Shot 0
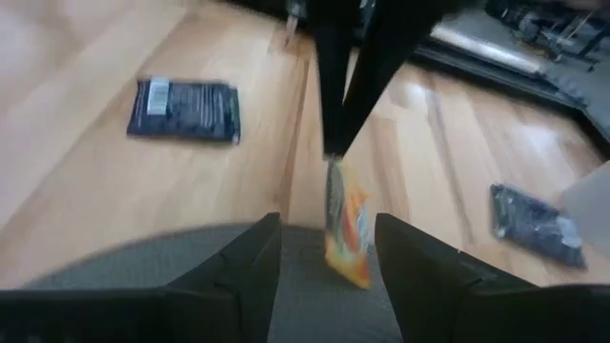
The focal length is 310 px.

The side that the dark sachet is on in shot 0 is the left.
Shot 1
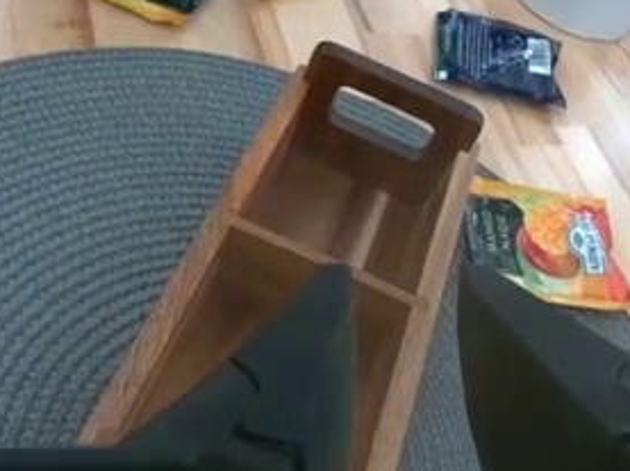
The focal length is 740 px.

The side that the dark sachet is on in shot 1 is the right.
